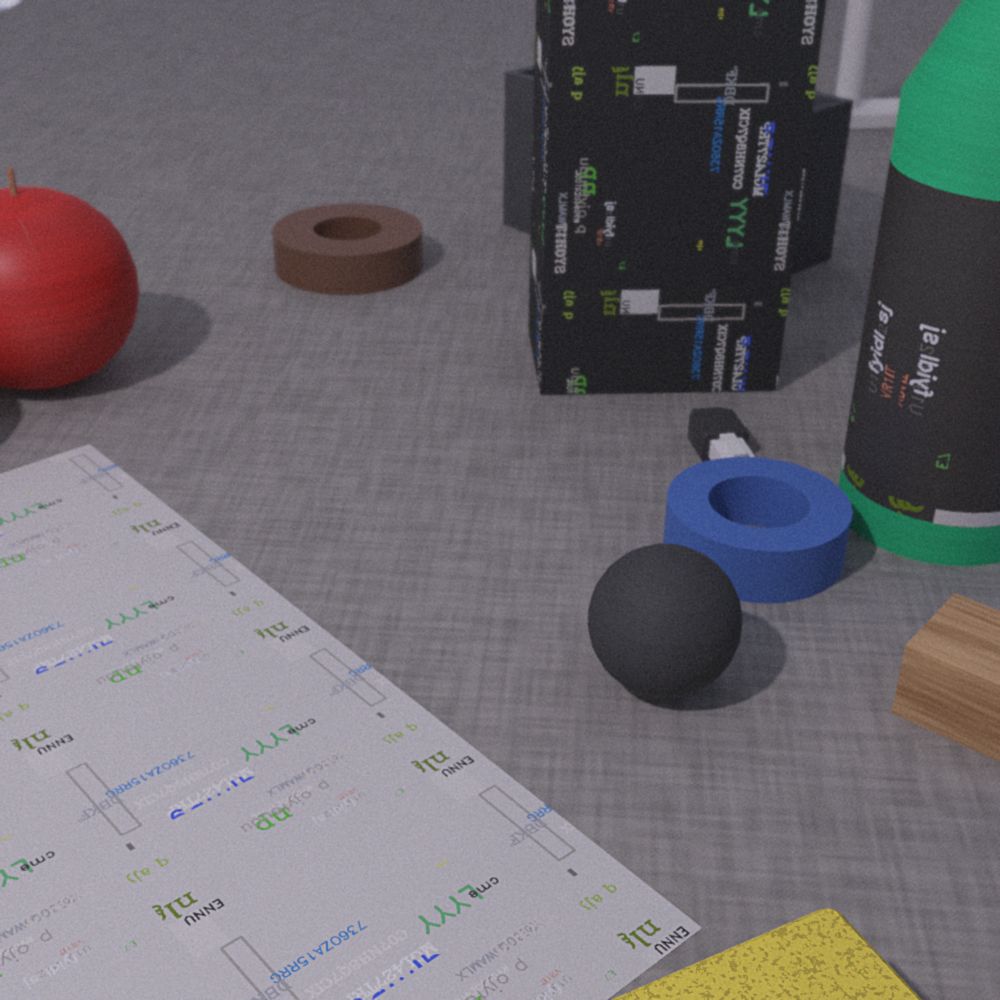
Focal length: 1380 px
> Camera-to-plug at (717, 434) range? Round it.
49 cm
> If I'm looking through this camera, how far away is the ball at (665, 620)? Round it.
36 cm
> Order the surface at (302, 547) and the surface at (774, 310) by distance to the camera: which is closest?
The surface at (302, 547)
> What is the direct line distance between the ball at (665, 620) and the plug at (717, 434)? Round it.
15 cm
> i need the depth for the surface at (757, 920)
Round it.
32 cm
